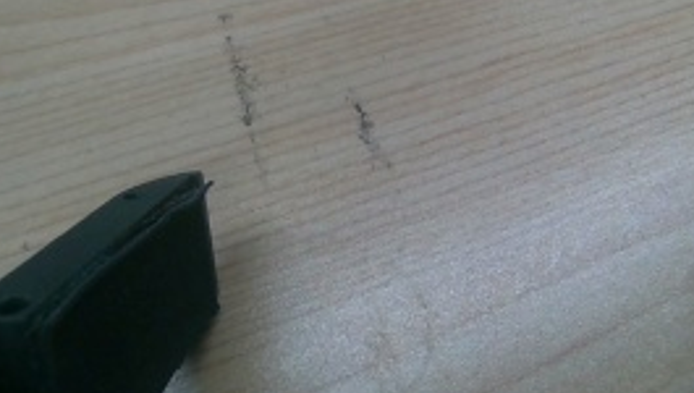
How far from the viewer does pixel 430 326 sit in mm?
95

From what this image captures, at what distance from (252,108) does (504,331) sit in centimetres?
6.4

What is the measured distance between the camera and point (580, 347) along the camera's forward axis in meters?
0.090

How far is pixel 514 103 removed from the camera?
10.8cm

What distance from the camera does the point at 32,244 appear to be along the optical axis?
4.35 inches

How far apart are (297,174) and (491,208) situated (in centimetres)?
3.7

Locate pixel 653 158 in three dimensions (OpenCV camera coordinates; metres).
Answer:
(0.058, -0.007, 0.100)

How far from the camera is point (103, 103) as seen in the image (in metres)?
0.121

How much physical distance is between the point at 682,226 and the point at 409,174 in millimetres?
50

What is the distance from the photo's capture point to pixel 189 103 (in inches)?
4.66

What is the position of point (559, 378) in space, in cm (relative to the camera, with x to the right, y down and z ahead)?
(3.4, 2.9, 8.8)

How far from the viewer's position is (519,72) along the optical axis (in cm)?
11.1

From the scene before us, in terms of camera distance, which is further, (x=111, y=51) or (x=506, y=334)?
(x=111, y=51)

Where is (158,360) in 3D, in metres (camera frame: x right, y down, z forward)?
(-0.023, 0.020, 0.077)

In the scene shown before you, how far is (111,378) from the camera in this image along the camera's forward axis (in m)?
0.069

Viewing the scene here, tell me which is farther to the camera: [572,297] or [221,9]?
[221,9]

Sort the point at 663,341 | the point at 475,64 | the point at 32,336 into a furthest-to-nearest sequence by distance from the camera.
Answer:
the point at 475,64 > the point at 663,341 > the point at 32,336

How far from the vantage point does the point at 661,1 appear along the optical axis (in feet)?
0.370

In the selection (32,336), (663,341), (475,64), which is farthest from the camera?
(475,64)

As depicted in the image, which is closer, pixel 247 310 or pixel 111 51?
pixel 247 310

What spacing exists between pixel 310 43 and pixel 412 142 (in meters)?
0.032

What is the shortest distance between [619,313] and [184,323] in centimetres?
6.7

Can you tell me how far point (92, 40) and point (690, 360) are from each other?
13.1 centimetres
